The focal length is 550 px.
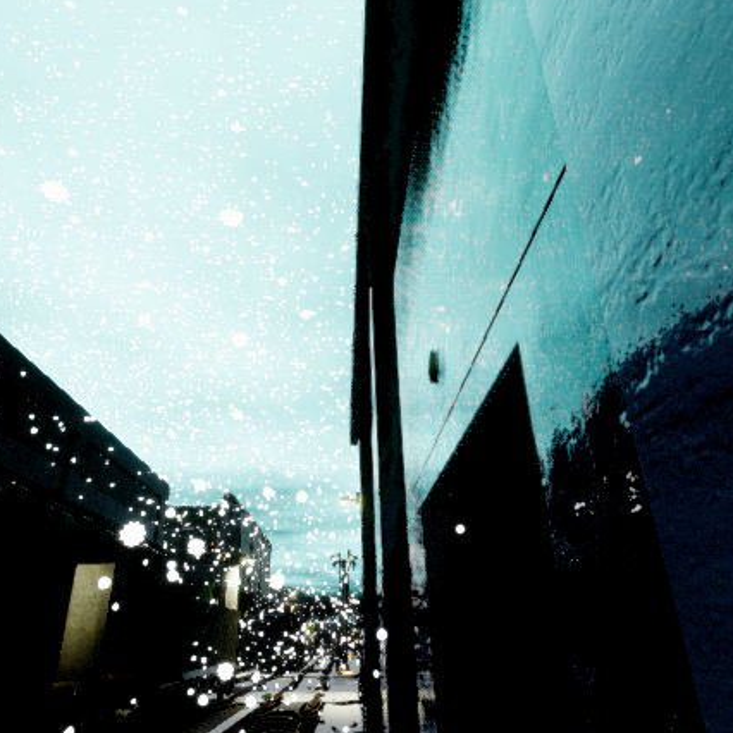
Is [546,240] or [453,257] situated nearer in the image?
[546,240]

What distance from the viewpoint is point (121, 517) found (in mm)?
25133

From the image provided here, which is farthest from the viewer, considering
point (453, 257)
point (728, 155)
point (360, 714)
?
point (360, 714)

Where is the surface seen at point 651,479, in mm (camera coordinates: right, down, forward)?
(655, 263, 1288)

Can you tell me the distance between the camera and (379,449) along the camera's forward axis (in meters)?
10.8

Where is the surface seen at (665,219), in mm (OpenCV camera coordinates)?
(652, -320, 1239)

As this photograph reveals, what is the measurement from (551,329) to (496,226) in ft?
4.61

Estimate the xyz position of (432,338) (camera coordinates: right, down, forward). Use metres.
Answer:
(0.86, -0.36, 7.26)

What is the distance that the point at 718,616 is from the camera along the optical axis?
106 centimetres

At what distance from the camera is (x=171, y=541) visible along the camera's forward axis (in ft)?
173

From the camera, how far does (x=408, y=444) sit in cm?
989

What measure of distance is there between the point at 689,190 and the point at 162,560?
1662cm

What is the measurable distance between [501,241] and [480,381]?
4.03ft

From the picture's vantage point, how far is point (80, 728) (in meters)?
10.7

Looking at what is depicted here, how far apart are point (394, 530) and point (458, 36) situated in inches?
304

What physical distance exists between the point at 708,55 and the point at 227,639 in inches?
1157

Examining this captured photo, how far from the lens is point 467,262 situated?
17.4 ft

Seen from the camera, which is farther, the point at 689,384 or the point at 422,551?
the point at 422,551

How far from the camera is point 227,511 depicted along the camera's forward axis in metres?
52.7

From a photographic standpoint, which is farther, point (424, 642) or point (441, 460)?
point (424, 642)

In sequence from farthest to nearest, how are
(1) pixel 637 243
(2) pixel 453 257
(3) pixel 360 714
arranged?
(3) pixel 360 714, (2) pixel 453 257, (1) pixel 637 243

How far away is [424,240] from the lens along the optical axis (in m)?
7.95

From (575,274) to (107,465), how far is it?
81.3ft
